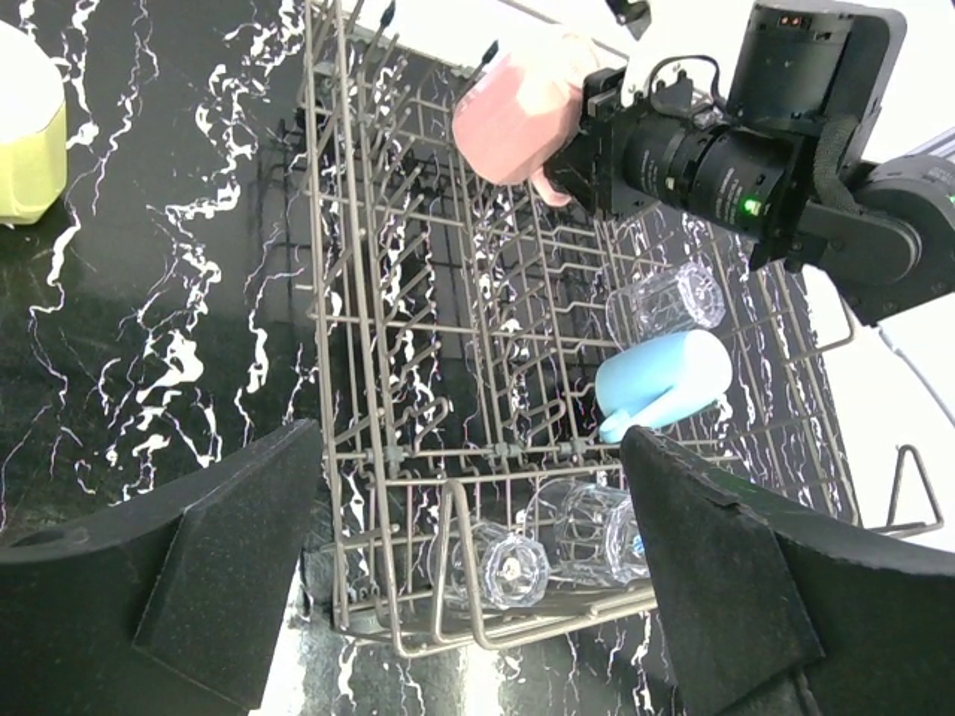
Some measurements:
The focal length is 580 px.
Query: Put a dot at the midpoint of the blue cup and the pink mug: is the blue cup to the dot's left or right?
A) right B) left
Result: A) right
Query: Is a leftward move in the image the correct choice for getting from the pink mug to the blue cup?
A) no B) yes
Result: A) no
